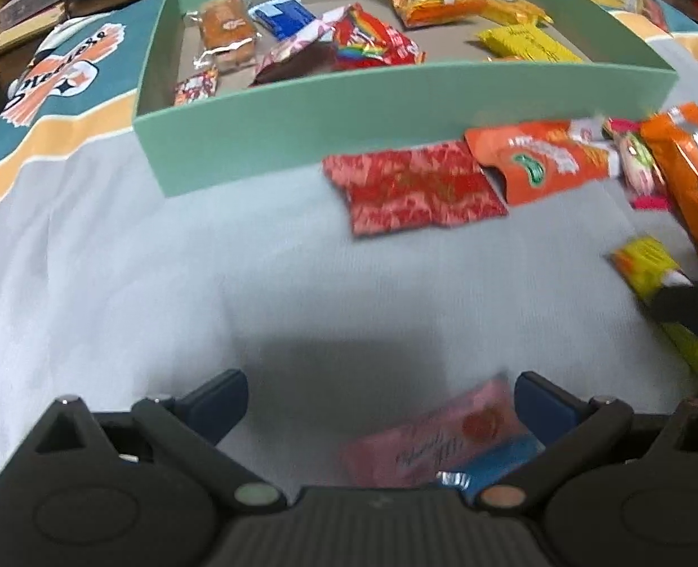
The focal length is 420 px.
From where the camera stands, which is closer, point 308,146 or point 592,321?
point 592,321

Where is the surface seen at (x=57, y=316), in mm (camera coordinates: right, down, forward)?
(-155, 18, 182)

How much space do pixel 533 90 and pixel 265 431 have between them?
236mm

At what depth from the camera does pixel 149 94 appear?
0.666 feet

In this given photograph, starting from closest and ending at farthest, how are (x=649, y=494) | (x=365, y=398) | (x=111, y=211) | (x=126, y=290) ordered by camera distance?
(x=649, y=494)
(x=365, y=398)
(x=126, y=290)
(x=111, y=211)

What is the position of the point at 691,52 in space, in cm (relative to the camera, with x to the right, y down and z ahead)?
(51.2, -35.0, 39.5)

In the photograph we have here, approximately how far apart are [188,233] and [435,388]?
0.144 m

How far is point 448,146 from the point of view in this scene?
0.231 m

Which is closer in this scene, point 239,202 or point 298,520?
point 298,520

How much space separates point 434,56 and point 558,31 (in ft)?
0.578

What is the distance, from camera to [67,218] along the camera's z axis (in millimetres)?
211

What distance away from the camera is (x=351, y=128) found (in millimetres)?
215

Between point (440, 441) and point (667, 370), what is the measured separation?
0.431ft

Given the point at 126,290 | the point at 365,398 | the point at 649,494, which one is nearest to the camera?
the point at 649,494

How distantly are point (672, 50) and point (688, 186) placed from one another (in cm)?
32.0

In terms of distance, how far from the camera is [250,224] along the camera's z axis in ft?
0.688

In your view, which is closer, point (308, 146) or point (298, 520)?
point (298, 520)

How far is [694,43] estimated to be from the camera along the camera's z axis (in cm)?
38.8

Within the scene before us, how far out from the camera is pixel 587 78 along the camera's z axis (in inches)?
8.44

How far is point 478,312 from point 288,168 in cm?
12.9

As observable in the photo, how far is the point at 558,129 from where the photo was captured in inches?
9.56

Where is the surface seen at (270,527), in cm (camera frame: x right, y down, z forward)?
(-1.2, 3.5, 5.3)

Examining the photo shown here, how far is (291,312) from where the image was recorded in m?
0.186
